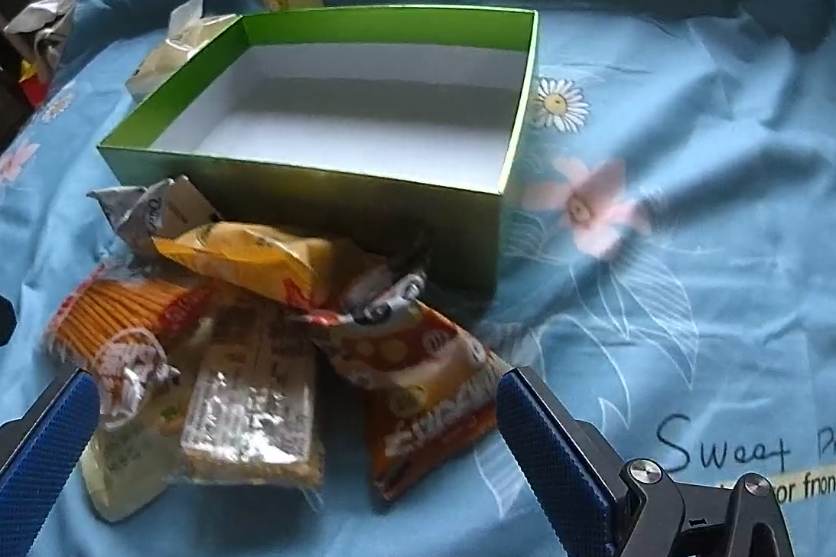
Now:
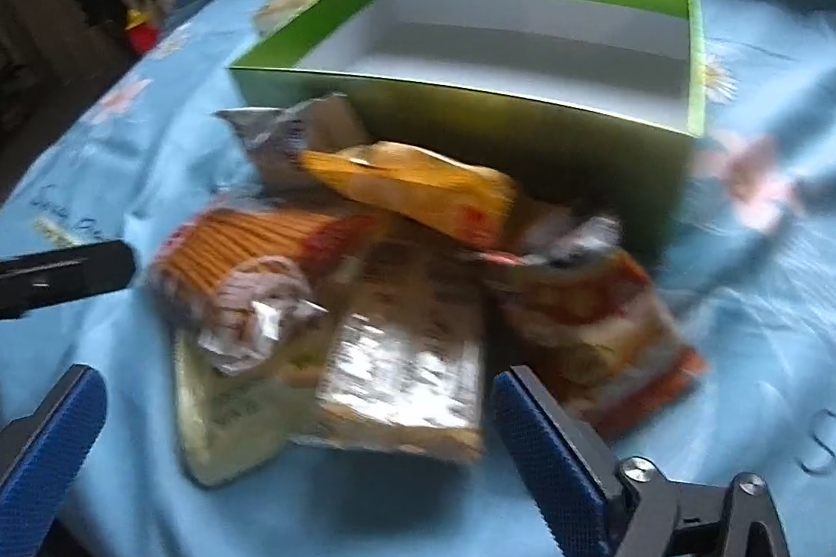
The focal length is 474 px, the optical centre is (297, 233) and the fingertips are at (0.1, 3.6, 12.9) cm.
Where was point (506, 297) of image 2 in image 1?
[329, 350]
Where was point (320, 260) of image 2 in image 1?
[173, 330]
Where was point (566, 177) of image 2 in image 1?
[398, 230]
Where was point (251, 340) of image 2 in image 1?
[124, 401]
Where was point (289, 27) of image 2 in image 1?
[155, 96]
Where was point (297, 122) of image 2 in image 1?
[155, 202]
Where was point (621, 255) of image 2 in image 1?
[424, 309]
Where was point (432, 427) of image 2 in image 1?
[272, 463]
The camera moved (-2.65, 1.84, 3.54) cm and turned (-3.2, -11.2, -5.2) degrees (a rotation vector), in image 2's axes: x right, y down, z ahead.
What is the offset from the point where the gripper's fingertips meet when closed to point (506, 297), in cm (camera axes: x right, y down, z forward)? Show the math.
Same point in image 1: (329, 350)
Lens distortion: too large to triangulate
Depth by eye: about 15.3 cm
Right of the camera: about 7.3 cm
Down from the camera: about 2.2 cm
From the fingertips = (right, down, depth) - fingertips = (7.3, 2.2, 15.3) - (0.1, 3.6, 12.9) = (7.2, -1.4, 2.4) cm
If I closed now, would that point be between the fingertips? no
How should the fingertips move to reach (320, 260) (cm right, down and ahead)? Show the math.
Same point in image 1: (173, 330)
Lens distortion: too large to triangulate
Depth by eye: about 18.2 cm
Right of the camera = (x - centre x) * depth / focal length = (320 - 297) * 18.2 / 474 = 0.9 cm
Down from the camera = (y - centre y) * depth / focal length = (260 - 233) * 18.2 / 474 = 1.0 cm
From the fingertips = (right, down, depth) - fingertips = (0.9, 1.0, 18.2) - (0.1, 3.6, 12.9) = (0.8, -2.6, 5.3) cm
If I closed now, would that point be between the fingertips? no
